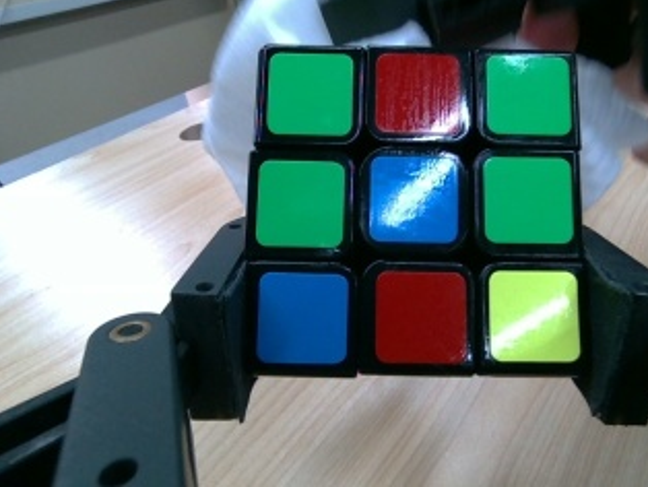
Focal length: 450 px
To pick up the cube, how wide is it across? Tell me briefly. Roughly 61 mm.
